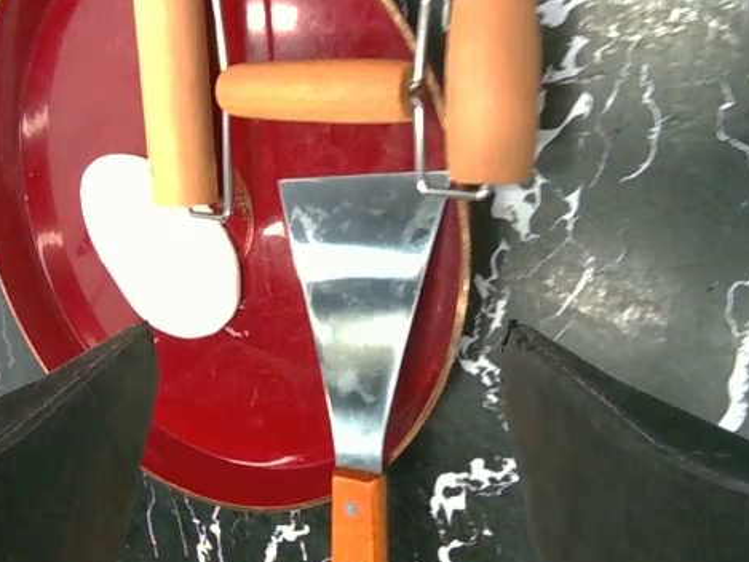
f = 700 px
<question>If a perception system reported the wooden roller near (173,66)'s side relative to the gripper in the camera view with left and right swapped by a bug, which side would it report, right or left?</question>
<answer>Right.</answer>
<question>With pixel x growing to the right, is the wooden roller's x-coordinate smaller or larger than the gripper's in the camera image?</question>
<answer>Smaller.</answer>
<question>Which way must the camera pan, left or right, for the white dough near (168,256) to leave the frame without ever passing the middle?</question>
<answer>Right.</answer>
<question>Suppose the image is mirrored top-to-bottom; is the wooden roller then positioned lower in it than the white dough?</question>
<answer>Yes.</answer>
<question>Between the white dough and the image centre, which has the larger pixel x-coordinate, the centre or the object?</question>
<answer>The centre.</answer>
